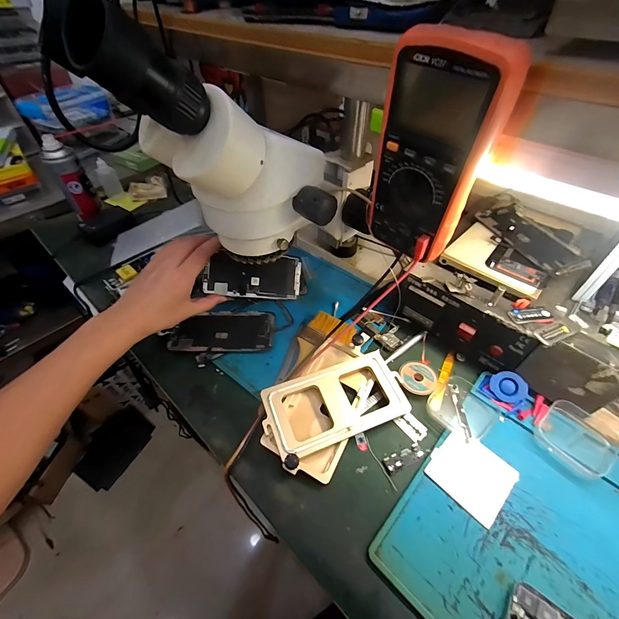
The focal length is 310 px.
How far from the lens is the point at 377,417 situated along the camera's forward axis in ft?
1.110

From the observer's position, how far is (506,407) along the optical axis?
35.1 centimetres

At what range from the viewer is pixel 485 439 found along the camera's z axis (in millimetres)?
325

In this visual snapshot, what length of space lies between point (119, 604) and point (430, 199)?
1186mm

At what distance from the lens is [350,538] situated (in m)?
0.278

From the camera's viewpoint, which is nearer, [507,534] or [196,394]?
[507,534]

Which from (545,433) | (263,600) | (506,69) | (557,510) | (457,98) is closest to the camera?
(506,69)

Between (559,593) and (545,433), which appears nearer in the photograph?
(559,593)

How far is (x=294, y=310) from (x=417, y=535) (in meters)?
0.297

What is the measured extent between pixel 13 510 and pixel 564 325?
53.40 inches

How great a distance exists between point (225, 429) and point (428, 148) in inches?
13.28

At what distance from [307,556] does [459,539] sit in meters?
0.136

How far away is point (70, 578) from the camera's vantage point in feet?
2.755

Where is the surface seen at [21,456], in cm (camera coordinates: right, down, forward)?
(-26.1, 13.3, 28.0)

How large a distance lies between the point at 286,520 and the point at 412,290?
28.9 centimetres

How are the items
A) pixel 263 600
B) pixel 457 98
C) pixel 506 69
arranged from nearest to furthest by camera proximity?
1. pixel 506 69
2. pixel 457 98
3. pixel 263 600

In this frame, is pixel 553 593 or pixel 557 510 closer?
pixel 553 593

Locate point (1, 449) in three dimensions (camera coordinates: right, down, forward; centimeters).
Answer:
(-26.5, 12.1, 26.6)

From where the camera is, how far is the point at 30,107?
0.689m

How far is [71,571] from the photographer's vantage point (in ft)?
2.784

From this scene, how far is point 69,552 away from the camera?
34.38 inches

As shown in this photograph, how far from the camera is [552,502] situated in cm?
29.0

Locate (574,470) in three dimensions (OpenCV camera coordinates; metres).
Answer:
(0.260, 0.158, 0.303)
